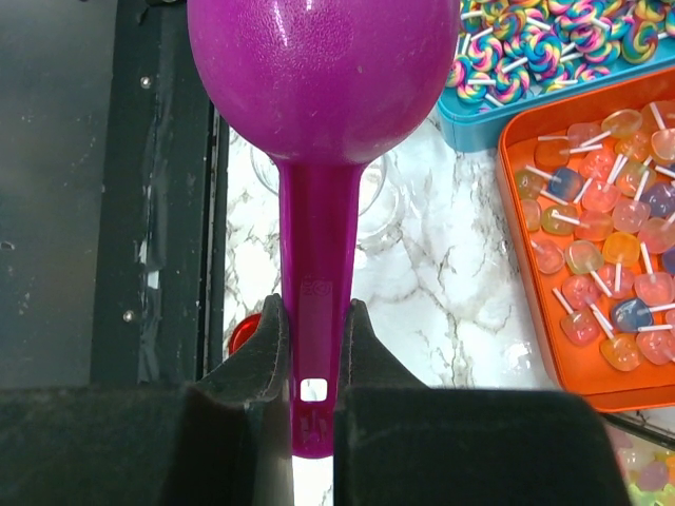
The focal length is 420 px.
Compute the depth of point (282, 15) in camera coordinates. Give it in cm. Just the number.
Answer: 6.8
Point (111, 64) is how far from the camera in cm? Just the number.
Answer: 44.7
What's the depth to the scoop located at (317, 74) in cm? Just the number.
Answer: 7.2
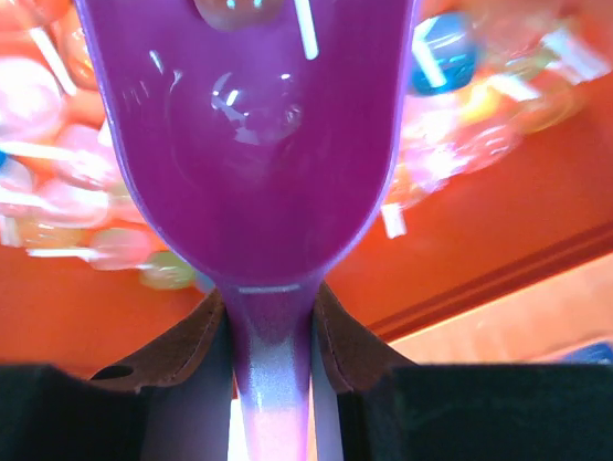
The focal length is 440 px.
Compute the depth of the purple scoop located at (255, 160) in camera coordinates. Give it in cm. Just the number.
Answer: 10.2
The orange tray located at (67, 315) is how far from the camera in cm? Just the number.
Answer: 17.2
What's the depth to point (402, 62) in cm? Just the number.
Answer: 8.8
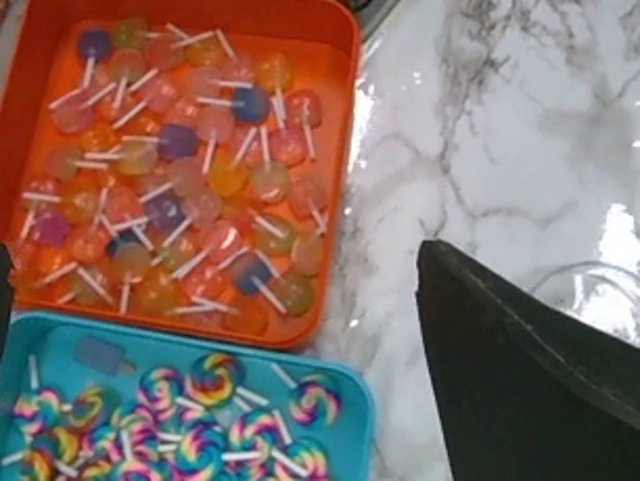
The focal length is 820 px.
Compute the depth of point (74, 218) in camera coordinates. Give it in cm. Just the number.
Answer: 44.7
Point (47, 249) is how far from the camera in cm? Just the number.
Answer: 44.8
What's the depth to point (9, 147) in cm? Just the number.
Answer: 43.8
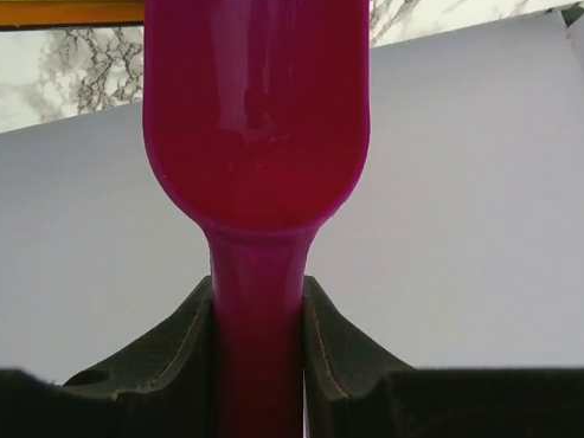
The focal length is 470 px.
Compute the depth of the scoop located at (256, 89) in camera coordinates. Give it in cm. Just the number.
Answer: 10.2
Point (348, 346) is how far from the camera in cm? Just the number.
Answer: 8.7
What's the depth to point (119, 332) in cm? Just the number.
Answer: 33.2
